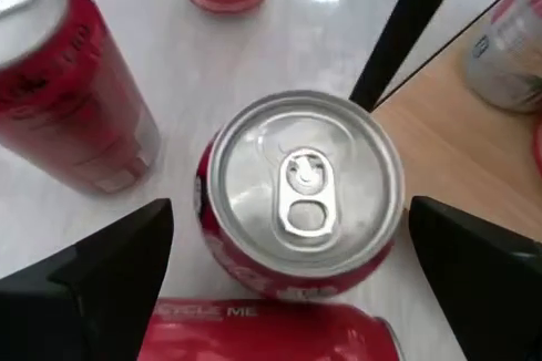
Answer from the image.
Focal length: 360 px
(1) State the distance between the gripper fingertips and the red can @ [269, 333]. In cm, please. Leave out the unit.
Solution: 6.0
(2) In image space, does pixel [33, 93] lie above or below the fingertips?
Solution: above
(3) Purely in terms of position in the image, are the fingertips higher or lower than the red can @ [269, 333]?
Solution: higher
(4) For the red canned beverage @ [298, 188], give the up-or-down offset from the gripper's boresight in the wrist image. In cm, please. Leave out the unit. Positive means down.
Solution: -1.4
